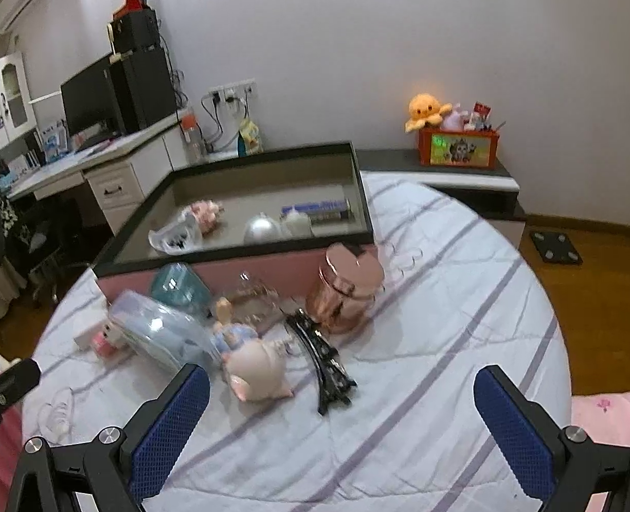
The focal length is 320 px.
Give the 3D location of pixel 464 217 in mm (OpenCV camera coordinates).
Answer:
(171, -47, 336)

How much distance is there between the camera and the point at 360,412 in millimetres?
182

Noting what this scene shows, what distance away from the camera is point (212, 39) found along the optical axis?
1183 millimetres

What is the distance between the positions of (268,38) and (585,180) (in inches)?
68.78

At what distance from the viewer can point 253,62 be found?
1.244 meters

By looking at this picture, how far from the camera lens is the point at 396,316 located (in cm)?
24.1

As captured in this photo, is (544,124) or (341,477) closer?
(341,477)

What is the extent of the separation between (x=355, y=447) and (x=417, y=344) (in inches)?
3.52

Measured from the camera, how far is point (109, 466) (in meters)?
0.050

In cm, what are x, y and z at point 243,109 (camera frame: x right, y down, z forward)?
(-34.8, -69.9, 137.6)

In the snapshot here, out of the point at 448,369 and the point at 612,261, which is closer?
the point at 448,369

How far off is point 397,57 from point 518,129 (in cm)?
65.5

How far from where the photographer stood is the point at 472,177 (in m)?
1.091

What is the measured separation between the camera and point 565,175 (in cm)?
124.2

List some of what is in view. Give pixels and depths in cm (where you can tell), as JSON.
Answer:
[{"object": "black hair clip", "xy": [325, 363], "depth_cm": 20.8}, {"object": "rose-gold jar", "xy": [346, 288], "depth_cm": 21.4}, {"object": "clear plastic container", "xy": [161, 332]}, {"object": "orange plush", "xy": [428, 108], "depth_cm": 109.9}]

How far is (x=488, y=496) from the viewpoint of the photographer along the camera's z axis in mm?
119

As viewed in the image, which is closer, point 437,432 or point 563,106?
point 437,432

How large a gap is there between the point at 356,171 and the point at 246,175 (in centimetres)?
17.5
